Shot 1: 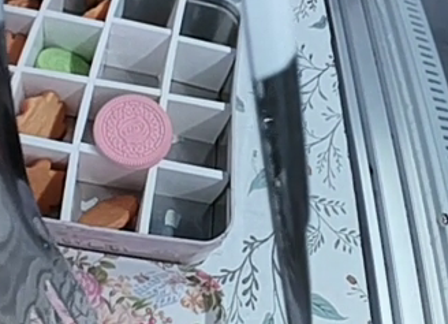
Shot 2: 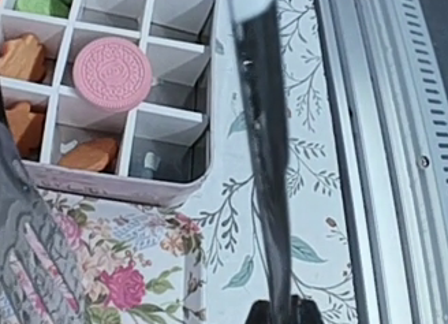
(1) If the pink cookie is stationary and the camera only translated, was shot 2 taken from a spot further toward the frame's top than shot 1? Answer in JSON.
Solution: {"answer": "no"}
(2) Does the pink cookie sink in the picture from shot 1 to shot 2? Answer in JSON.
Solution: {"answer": "no"}
